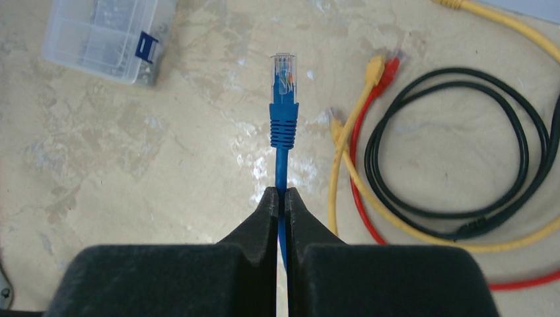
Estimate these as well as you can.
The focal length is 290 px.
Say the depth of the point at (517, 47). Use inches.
Roughly 9.0 in from the viewpoint.
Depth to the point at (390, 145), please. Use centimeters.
I'd estimate 25.4 cm.
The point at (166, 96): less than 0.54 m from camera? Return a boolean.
true
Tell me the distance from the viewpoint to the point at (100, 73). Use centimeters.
Roughly 30.4 cm from the viewpoint.
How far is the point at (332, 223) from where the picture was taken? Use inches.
Maybe 9.9 in.
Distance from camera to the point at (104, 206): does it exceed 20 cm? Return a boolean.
true
